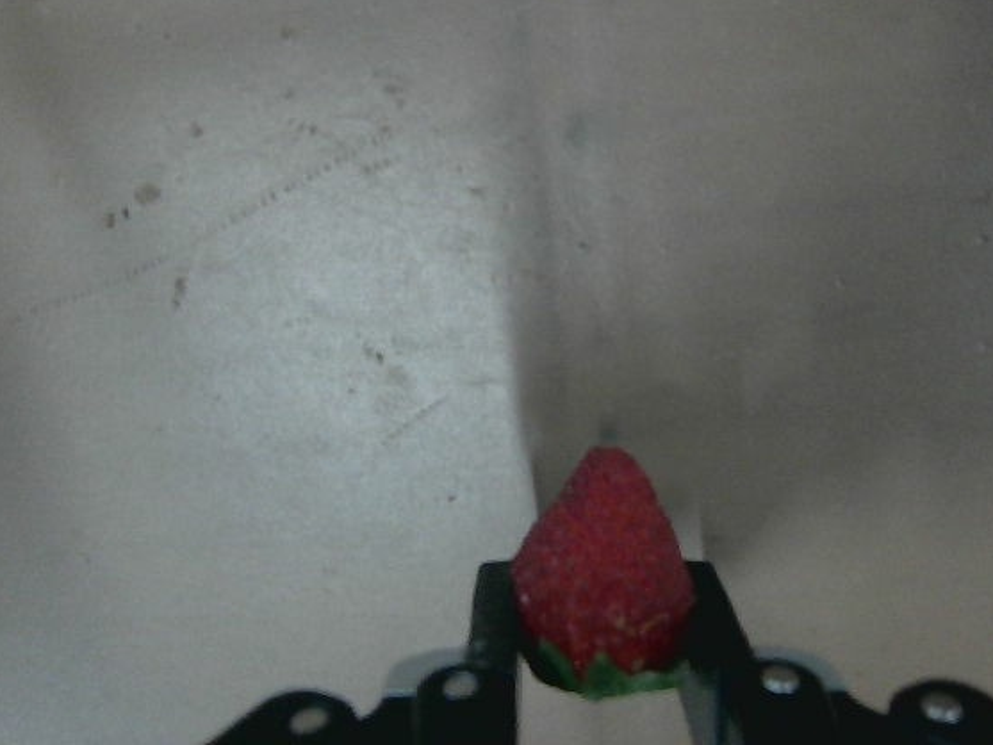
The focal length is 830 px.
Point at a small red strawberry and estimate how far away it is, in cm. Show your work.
Pixel: (605, 585)
Edge pixels: (565, 487), (640, 688)
Apparent size = √((640 - 565)² + (688 - 487)²) = 215 px
Physical size ≈ 3.5 cm
Depth = focal length × physical size / apparent size = 830 × 3.5 / 215 = 13.5 cm
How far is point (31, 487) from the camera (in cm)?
16.9
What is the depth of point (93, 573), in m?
0.173
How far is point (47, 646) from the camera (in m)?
0.178
